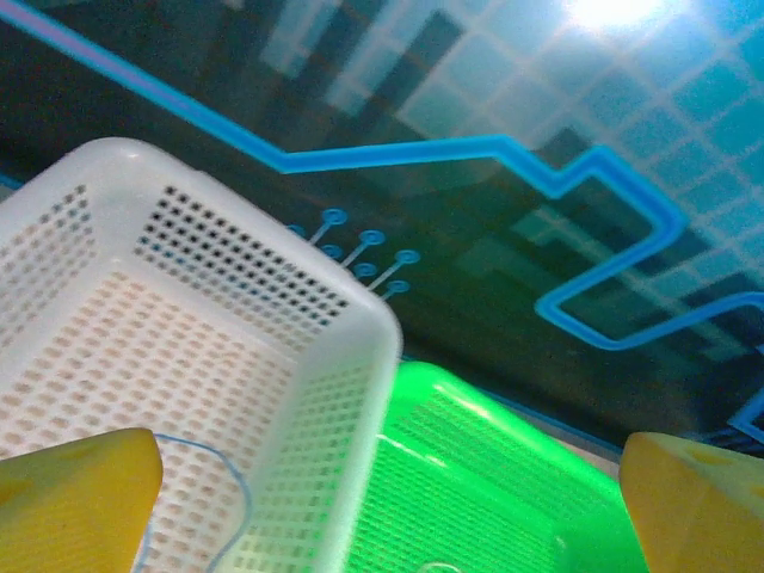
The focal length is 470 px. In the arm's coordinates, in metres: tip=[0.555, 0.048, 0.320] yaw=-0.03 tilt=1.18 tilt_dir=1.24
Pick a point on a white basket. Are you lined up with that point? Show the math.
White basket: pixel (179, 322)
Where the gripper would land, going straight down: (117, 555)
Gap right in the image ≈ -0.005 m, ignoring height (the point only appears right of the landing spot because of the viewpoint)
Gap up in the image ≈ 0.166 m
Image right, in the arm's axes = (cos(yaw), sin(yaw)) = (cos(-0.03), sin(-0.03)) = (1.000, -0.030)
Image up, in the arm's axes = (-sin(yaw), cos(yaw)) = (0.030, 1.000)
Move = gap right × image right + gap up × image up = -0.005 × (1.000, -0.030) + 0.166 × (0.030, 1.000) = (0.000, 0.166) m
Goal = tip + move = (0.555, 0.048) + (0.000, 0.166) = (0.555, 0.214) m
Length of the move = √(0.000² + 0.166²) = 0.166 m
Lined up (within 0.02 m)? 0.166 ≥ 0.02, so no
